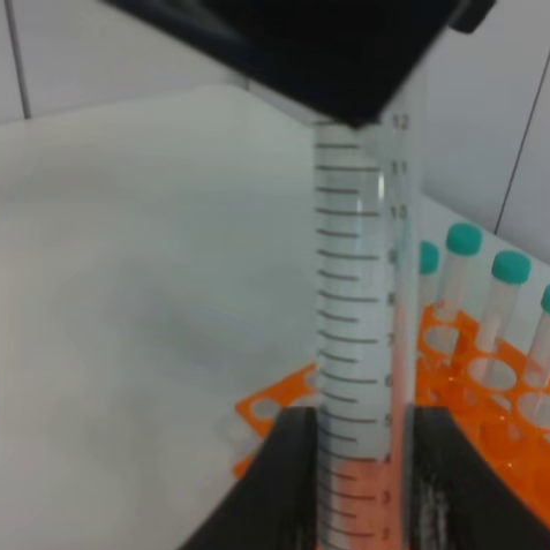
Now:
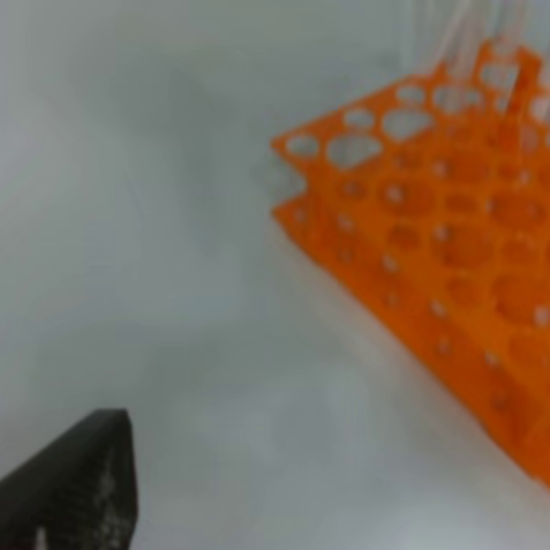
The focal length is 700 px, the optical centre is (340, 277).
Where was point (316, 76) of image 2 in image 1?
[279, 331]
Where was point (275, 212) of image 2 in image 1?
[235, 469]
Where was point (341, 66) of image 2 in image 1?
[302, 322]
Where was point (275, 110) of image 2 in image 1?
[240, 363]
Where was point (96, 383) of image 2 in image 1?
out of view
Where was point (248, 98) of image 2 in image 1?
[216, 353]
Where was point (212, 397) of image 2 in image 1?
out of view
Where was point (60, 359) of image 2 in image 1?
out of view
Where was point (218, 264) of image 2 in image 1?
[177, 523]
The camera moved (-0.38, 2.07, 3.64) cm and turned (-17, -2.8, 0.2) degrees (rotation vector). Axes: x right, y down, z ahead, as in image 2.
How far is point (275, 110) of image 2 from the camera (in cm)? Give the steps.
Same point in image 1: (240, 363)
Lens distortion: small
Without the rotation = (240, 363) rotated by (17, 2.8, -0.2) degrees = (274, 154)
Shift in y = 154 − 110 = 44 px
Pixels from centre = 154 − 277 = -123 px
Depth = (focal length × move down − pixels from centre × move ahead) ÷ shift = (700 × 2.07 − (-123) × 3.64) ÷ 44 = (1449 − (-447.72)) ÷ 44 = 1896.72 ÷ 44 = 43.1 cm
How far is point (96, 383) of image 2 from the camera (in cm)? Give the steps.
Same point in image 1: out of view, so can't triangulate
Depth by eye ≈ 31.2 cm
